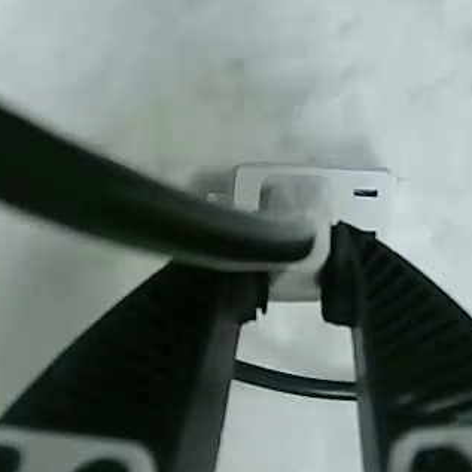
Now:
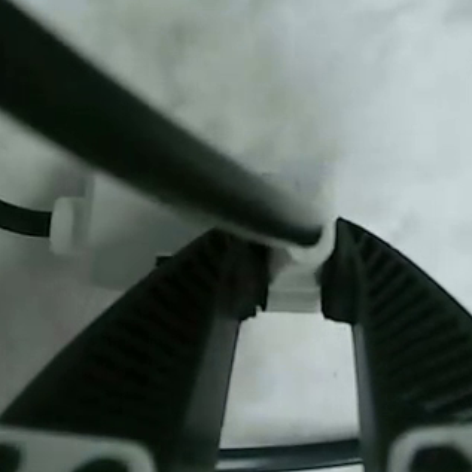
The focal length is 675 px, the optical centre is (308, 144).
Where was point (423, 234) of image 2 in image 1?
[459, 235]
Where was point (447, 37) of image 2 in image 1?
out of view
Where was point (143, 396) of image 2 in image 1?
on the gripper
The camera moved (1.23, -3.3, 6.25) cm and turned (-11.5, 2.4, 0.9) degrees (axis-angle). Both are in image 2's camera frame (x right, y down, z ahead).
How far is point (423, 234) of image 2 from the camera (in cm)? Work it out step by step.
In image 1: (459, 235)
Lens distortion: small
With the camera's turn undone = (459, 235) rotated by (11.5, -2.4, -0.9) degrees = (429, 97)
Disparity in y = 97 - 234 = -137 px
Pixels from centre = 97 - 144 = -47 px
Depth = (focal length · move down - pixels from centre · move ahead) / disparity = (675 · (-3.3) - (-47) · 6.25) / (-137) = (-2227.5 - (-293.75)) / (-137) = -1933.75 / (-137) = 14.1 cm
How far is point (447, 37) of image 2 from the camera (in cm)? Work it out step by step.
In image 1: out of view, so can't triangulate
Depth by eye ≈ 14.5 cm
